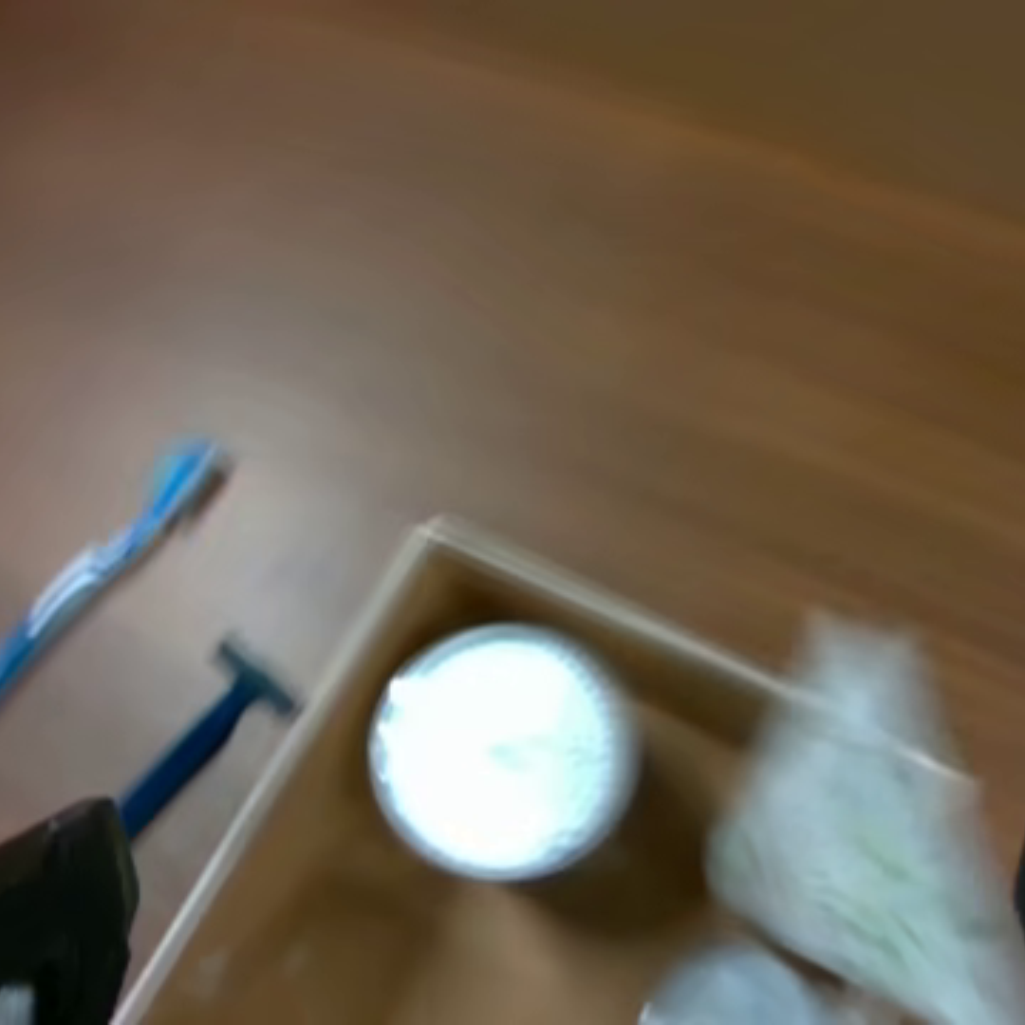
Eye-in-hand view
Of the round white-lidded jar at (505, 744) and the blue-and-white toothbrush, which has the smaller depth?
round white-lidded jar
Please compute the straight-line distance between the blue-and-white toothbrush at (195, 468) and the round white-lidded jar at (505, 744). [millimeters] Just the number.
231
need width of the round white-lidded jar at (505, 744)
[millimeters] Just the number.
84
